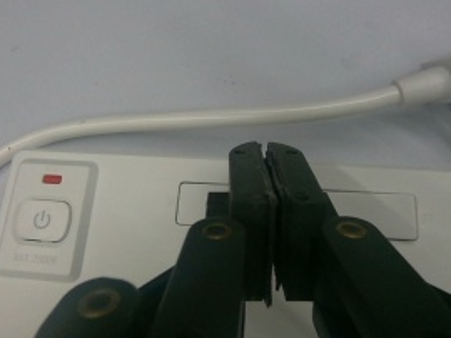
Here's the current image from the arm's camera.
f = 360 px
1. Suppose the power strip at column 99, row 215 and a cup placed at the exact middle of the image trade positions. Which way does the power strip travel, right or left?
Right
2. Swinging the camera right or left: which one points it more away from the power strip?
Right
